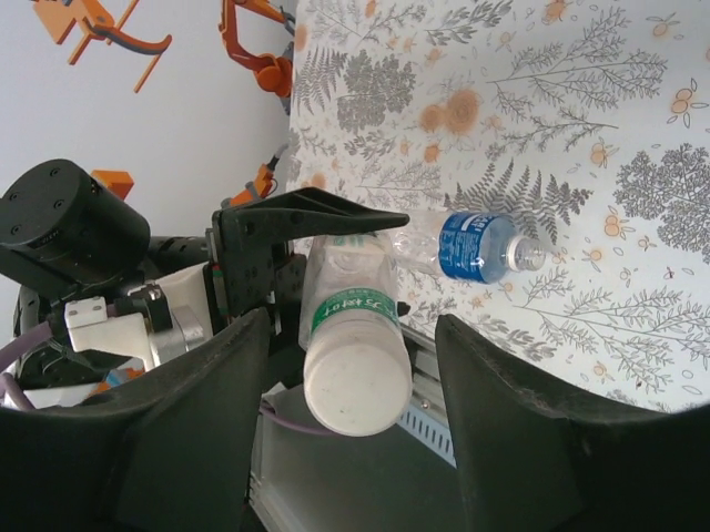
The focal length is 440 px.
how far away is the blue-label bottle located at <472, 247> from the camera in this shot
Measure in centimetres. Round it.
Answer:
38 cm
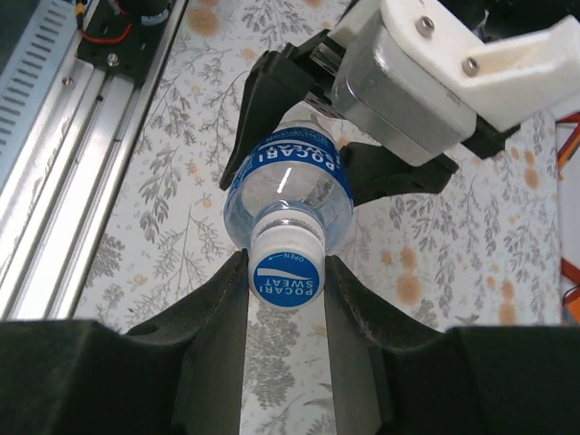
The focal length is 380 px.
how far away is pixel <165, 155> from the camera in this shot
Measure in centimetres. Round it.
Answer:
41 cm
